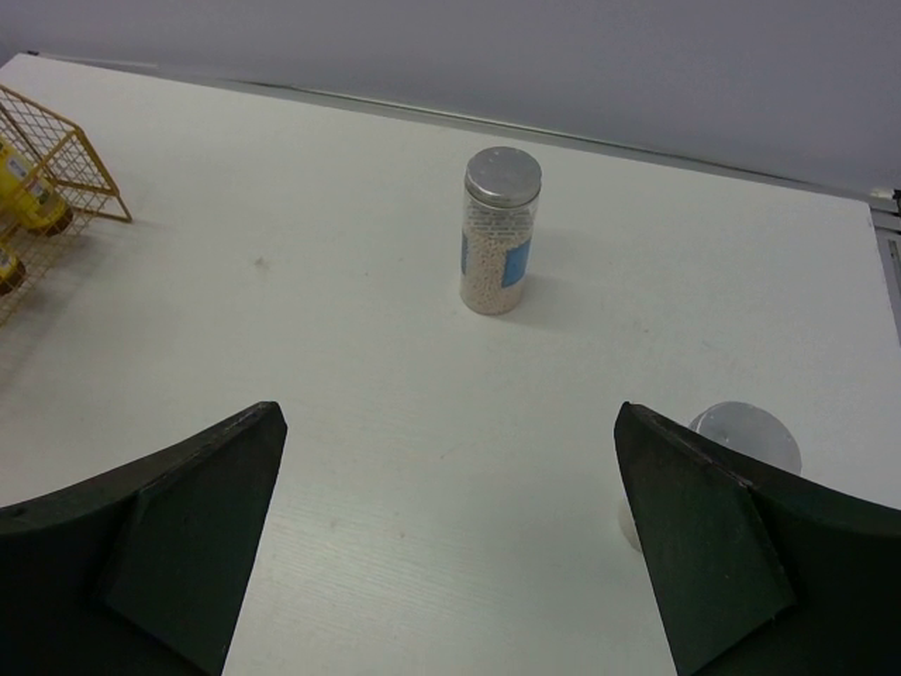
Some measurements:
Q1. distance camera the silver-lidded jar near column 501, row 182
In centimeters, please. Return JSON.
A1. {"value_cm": 40.6}

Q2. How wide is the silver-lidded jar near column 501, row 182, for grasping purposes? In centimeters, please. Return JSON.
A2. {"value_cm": 5.4}

